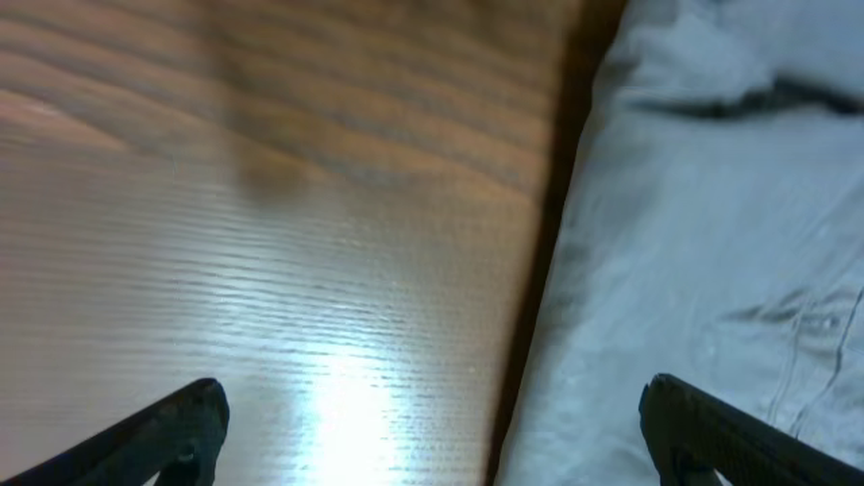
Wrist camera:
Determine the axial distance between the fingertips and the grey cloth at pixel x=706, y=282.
11.7 cm

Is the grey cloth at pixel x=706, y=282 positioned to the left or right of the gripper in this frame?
right

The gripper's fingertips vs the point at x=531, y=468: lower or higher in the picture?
higher

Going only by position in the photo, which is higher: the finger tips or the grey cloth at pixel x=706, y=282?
the grey cloth at pixel x=706, y=282

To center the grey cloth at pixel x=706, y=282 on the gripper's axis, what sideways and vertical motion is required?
13.7 cm right; 4.1 cm down

